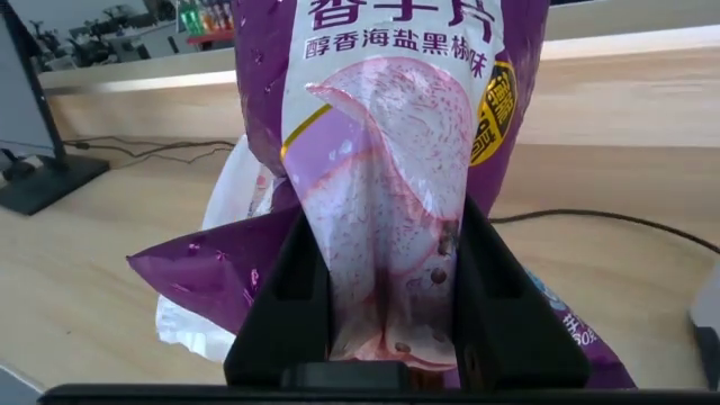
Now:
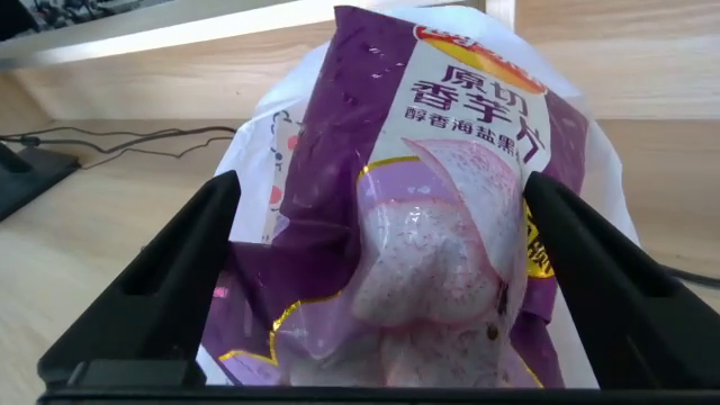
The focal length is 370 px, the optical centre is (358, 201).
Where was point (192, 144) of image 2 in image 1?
[201, 153]
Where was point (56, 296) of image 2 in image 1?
[107, 246]
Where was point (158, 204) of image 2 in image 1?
[175, 192]
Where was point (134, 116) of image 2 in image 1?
[151, 134]
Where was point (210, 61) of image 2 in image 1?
[217, 94]
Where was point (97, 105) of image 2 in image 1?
[121, 124]
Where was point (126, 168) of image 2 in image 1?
[148, 170]
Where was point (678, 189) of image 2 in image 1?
[509, 181]
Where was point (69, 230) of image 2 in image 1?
[109, 208]
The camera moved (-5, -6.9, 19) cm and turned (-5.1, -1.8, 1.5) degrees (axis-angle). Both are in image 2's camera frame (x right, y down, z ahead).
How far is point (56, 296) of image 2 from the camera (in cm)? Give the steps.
Same point in image 1: (107, 246)
Lens distortion: small
Without the rotation = (107, 246) rotated by (5.1, 1.8, -1.5) degrees = (126, 218)
Parallax in y = 218 − 296 = -78 px
Pixels from centre = 218 − 201 = 17 px
Depth = (focal length × move down − pixels from centre × move ahead) / parallax = (370 × (-6.9) − 17 × 19) / (-78) = (-2553 − 323) / (-78) = -2876 / (-78) = 36.9 cm
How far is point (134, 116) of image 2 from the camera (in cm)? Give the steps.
Same point in image 1: (151, 134)
Lens distortion: small
Without the rotation = (151, 134) rotated by (5.1, 1.8, -1.5) degrees = (160, 106)
Parallax in x = 160 − 134 = 26 px
Pixels from centre = 160 − 358 = -198 px
Depth = (focal length × move right − pixels from centre × move ahead) / parallax = (370 × (-5) − (-198) × 19) / 26 = (-1850 − (-3762)) / 26 = 1912 / 26 = 73.5 cm
